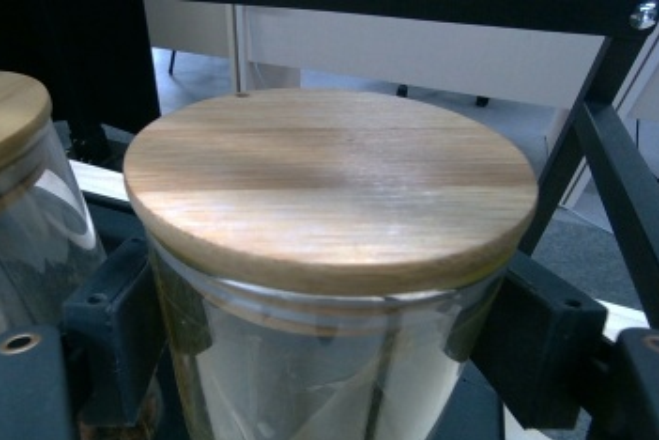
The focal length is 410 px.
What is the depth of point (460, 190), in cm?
6.2
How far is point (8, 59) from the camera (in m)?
1.083
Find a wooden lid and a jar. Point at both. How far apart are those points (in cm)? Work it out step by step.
Wooden lid: pixel (308, 192), depth ≈ 6.2 cm
Jar: pixel (335, 204), depth ≈ 5.9 cm
Offset in the image plane ≈ 0.4 cm
Depth offset = 6.2 - 5.9 = 0.3 cm
Distance = √(offset in the image plane² + depth offset²) = √(0.4² + 0.3²) = 0.5 cm
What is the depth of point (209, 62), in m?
2.498
